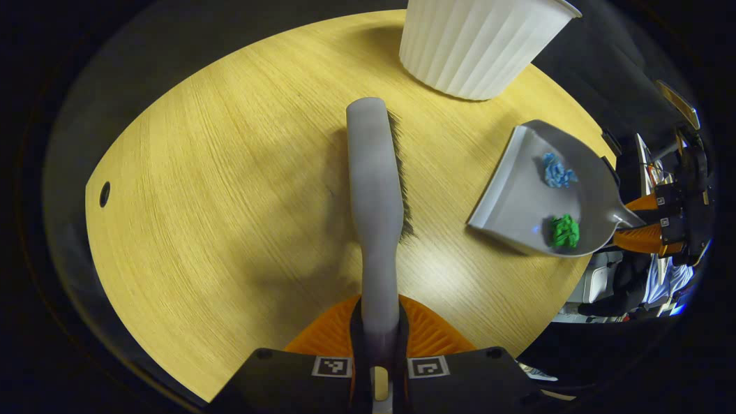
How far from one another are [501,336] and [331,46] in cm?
46.1

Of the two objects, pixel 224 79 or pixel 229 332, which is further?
pixel 224 79

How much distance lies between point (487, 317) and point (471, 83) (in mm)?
286

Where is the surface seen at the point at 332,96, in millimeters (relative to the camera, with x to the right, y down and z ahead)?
(-41, -137, 216)

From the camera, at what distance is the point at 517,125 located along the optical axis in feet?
0.767

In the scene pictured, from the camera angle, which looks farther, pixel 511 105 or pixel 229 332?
pixel 511 105

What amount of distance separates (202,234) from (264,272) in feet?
0.257

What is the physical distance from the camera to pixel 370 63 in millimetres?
237

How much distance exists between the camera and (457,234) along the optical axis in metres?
0.189

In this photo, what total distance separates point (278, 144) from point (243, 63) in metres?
0.193

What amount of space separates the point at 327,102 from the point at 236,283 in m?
0.223

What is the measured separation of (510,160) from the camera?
215 millimetres

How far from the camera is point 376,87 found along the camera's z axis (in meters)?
0.225

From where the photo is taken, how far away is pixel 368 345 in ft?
0.320

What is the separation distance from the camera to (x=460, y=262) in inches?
7.15

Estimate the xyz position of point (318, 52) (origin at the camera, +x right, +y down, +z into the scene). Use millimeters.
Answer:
(-72, -239, 232)

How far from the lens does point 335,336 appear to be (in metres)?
0.094

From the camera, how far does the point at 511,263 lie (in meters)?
0.184

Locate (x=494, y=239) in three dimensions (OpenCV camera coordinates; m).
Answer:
(0.122, 0.036, 0.189)

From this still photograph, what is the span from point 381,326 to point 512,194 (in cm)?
20.2
